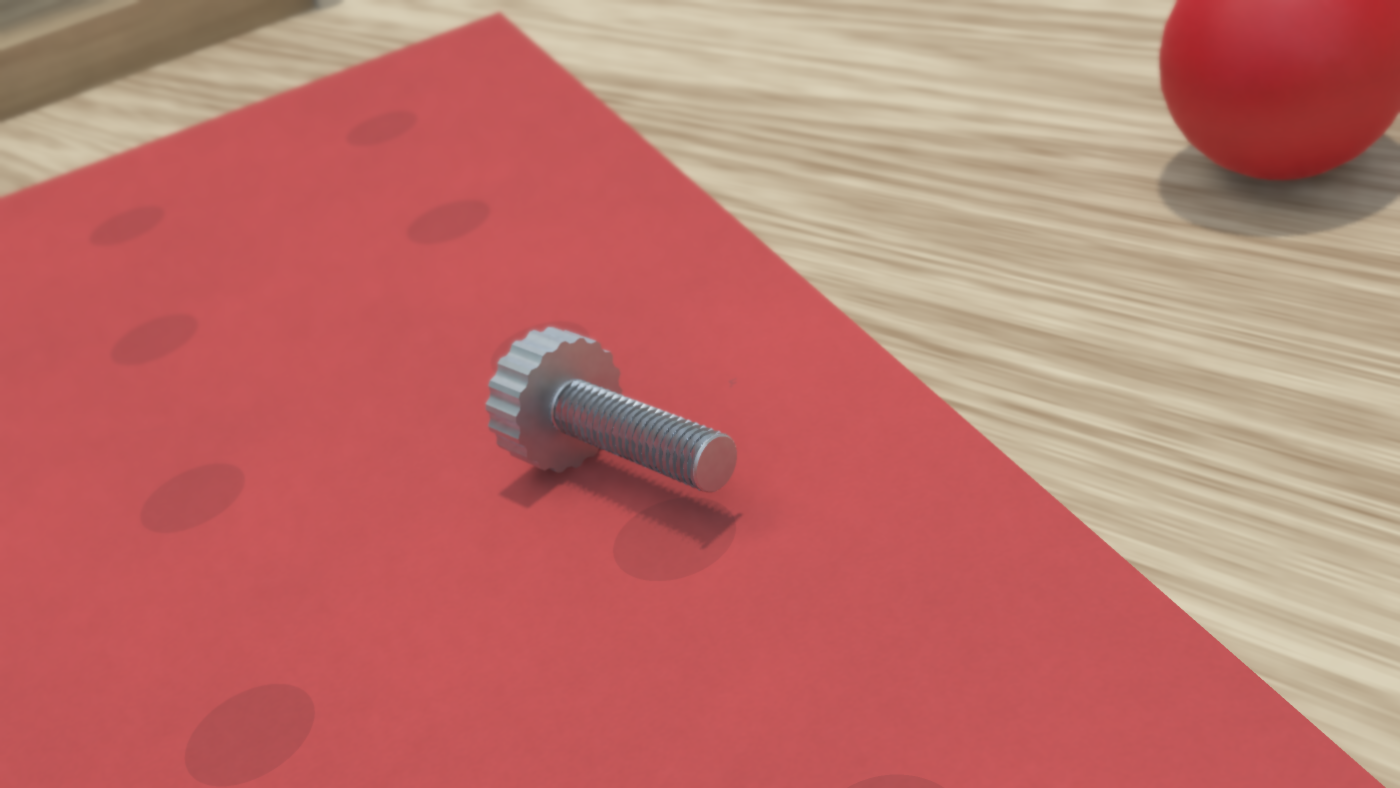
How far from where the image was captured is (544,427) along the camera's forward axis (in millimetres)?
211

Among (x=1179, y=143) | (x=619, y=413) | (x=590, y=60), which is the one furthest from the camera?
(x=590, y=60)

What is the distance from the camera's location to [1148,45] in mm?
287

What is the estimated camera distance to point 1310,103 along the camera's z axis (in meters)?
0.217

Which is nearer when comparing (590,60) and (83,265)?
(83,265)

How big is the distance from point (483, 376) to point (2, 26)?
0.250 meters

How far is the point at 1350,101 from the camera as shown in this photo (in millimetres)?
217

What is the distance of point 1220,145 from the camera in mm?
228

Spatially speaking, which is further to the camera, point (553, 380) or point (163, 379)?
point (163, 379)

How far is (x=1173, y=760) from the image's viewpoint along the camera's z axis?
6.04 inches

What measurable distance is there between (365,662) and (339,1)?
27.4cm

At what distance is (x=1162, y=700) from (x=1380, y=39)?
0.355ft

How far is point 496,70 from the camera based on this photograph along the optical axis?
352 mm

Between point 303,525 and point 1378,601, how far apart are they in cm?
14.1

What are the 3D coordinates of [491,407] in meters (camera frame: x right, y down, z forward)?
(-0.028, 0.002, 0.210)

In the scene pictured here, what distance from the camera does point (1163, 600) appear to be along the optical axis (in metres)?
0.171

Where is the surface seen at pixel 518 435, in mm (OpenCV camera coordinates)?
(-24, 6, 208)
